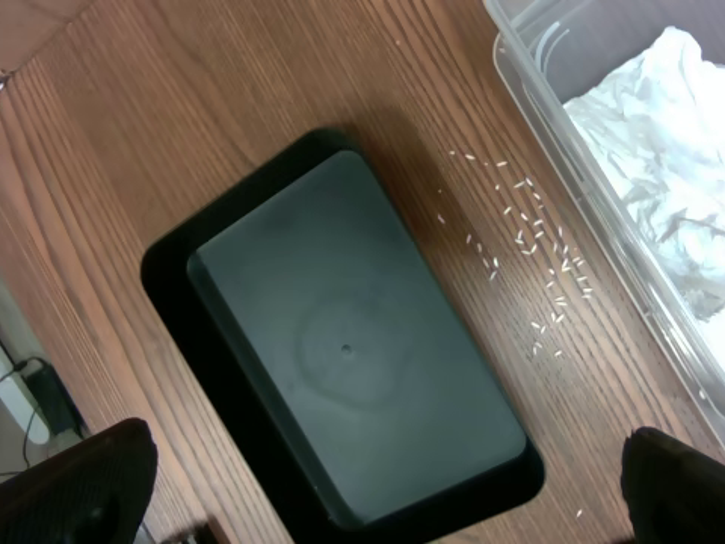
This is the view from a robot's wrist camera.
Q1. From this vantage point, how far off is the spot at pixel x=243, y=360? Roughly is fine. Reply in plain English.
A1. The camera is 39 cm from the spot at pixel x=243, y=360.

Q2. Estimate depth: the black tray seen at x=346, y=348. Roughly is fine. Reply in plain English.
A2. Roughly 36 cm.

